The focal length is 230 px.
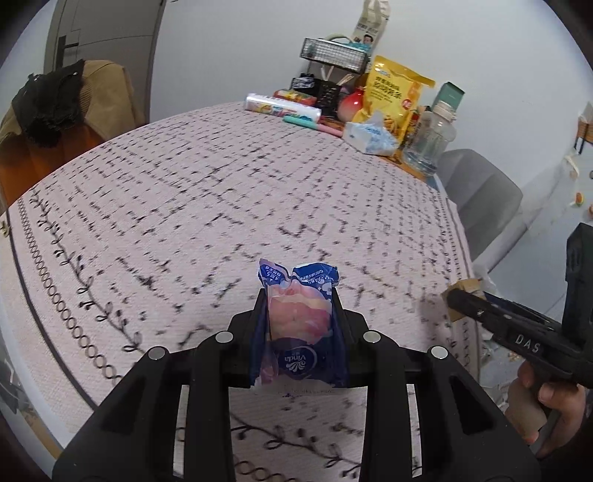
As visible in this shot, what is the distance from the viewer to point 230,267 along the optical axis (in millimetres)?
191

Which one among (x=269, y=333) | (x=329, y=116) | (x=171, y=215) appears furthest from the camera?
(x=329, y=116)

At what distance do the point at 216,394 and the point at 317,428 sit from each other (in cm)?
11.3

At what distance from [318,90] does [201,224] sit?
2.707 feet

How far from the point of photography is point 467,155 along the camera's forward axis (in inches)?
28.86

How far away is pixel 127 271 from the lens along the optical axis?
0.153 m

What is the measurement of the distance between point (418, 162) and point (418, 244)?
0.378 metres

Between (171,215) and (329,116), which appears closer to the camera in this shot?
(171,215)

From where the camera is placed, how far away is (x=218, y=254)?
0.196 meters

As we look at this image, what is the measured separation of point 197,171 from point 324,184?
18.6 centimetres

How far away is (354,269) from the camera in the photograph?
0.229m

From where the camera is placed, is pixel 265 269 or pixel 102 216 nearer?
pixel 265 269

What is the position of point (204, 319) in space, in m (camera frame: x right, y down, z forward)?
(-0.067, 0.060, 0.151)

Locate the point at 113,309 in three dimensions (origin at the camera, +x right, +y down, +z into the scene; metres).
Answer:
(-0.141, 0.055, 0.127)

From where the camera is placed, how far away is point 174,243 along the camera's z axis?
0.189 meters

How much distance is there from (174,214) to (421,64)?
1048 mm

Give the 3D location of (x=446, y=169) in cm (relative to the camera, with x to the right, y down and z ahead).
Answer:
(64.6, -29.4, 79.9)

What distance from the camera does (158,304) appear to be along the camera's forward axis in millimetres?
146

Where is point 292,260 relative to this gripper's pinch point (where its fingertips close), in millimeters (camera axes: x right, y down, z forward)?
(-3, -14, 86)

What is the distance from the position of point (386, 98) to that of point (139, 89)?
5.510 ft

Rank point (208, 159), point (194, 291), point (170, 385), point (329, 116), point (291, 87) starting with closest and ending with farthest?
point (170, 385) < point (194, 291) < point (208, 159) < point (329, 116) < point (291, 87)

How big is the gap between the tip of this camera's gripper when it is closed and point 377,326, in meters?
0.103

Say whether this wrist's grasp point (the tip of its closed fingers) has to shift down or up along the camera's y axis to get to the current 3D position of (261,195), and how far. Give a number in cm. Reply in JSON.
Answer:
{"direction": "up", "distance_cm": 8.6}

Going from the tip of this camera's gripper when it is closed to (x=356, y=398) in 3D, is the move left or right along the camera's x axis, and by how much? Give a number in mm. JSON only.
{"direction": "right", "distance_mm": 45}

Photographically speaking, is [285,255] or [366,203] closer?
[285,255]

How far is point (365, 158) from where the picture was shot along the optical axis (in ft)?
1.612

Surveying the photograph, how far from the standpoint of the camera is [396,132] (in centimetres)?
63.6
